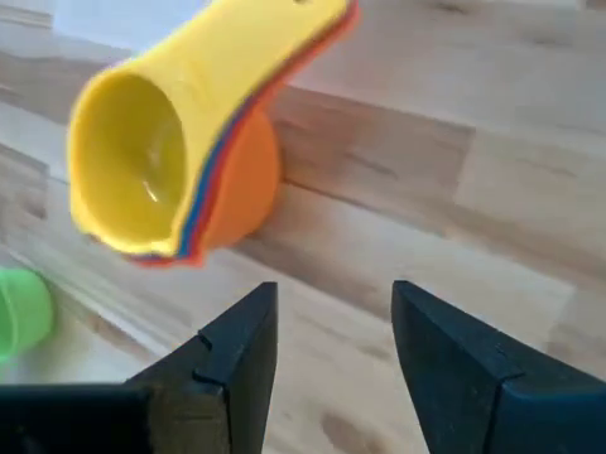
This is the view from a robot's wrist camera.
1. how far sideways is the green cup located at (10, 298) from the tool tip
Left: 21.0 centimeters
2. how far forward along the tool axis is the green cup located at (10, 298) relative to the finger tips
14.8 centimeters
